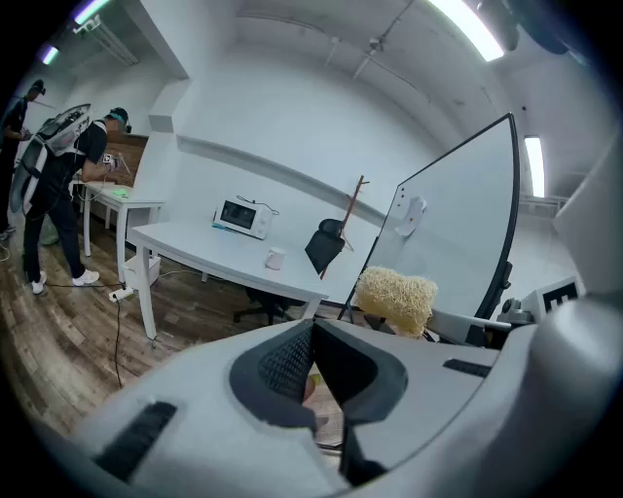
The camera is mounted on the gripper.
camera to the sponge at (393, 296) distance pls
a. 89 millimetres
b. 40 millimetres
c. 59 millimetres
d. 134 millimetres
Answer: d
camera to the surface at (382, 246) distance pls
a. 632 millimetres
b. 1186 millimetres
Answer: b
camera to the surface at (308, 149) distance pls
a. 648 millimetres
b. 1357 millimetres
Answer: b
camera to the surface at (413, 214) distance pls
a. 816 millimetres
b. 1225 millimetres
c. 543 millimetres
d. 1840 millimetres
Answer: a
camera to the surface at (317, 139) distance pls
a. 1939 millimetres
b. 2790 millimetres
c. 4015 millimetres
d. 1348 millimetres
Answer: d
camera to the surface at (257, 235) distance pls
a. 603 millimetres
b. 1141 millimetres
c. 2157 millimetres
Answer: b
